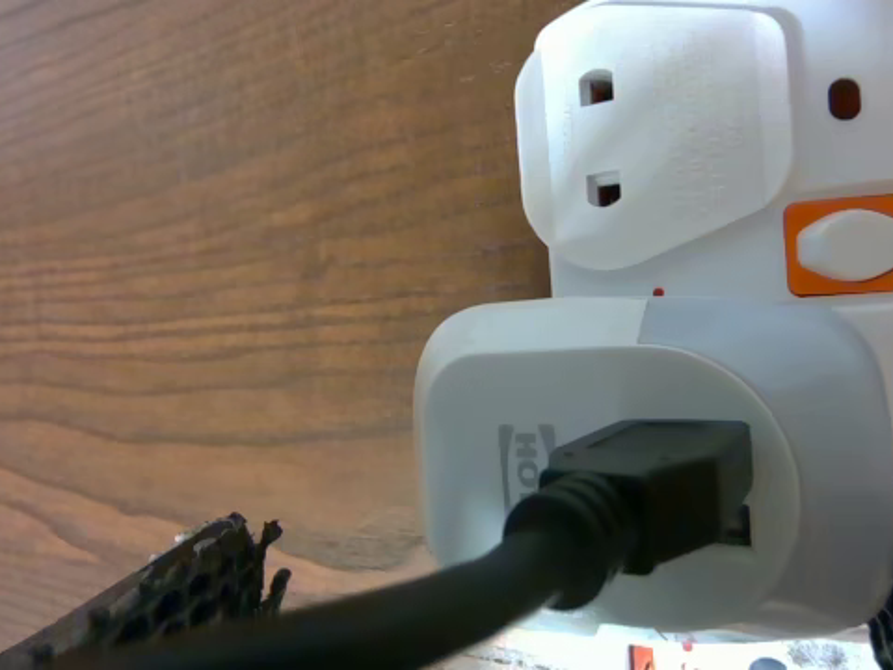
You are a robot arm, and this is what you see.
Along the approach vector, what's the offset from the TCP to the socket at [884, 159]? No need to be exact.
0.03 m.
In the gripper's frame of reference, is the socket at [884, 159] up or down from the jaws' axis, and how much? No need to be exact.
Up 0.06 m.
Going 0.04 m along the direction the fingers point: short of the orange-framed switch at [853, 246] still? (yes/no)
No.
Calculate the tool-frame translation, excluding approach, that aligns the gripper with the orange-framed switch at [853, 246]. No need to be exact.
Right 0.05 m and up 0.04 m.
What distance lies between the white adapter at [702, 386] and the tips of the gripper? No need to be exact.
0.04 m.
